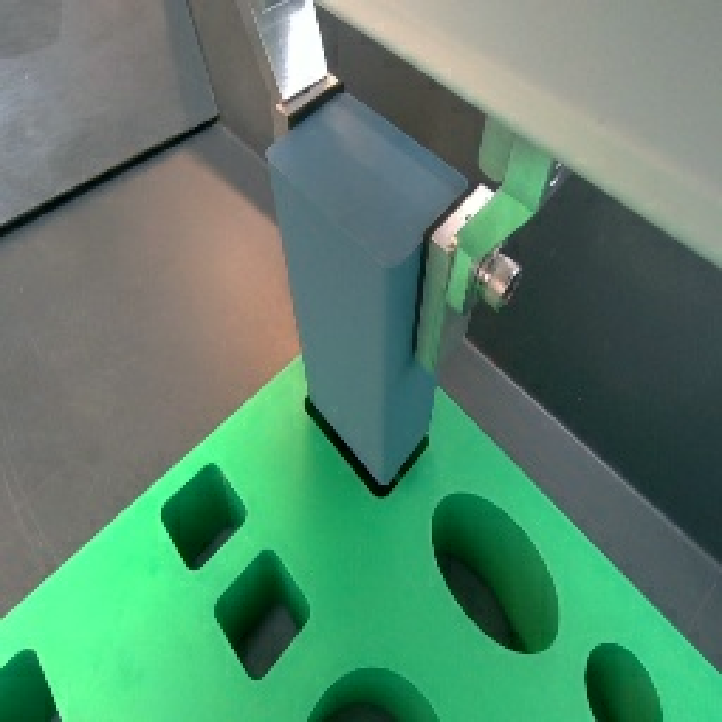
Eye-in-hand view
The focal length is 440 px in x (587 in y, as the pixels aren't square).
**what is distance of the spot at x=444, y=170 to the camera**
117 mm

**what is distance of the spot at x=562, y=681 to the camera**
156 mm

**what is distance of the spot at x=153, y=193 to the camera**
355 mm

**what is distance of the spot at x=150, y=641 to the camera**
154 mm

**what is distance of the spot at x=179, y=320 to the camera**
293 mm

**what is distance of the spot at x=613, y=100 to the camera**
62 mm

